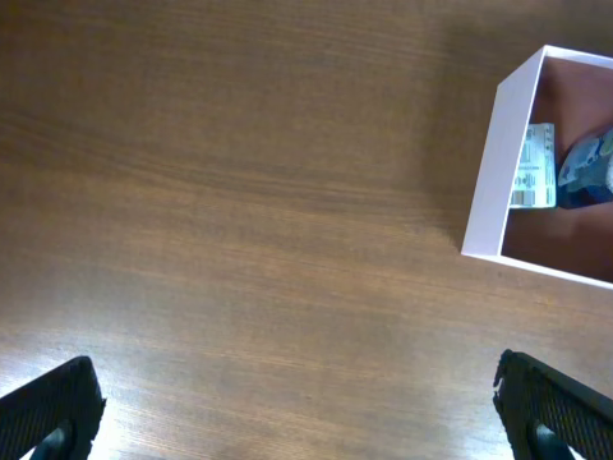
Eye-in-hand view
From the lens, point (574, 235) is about 44.0 cm away.
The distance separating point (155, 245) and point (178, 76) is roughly 19.4 cm.
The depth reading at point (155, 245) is 46.0 cm.
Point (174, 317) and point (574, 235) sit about 44.1 cm from each other.
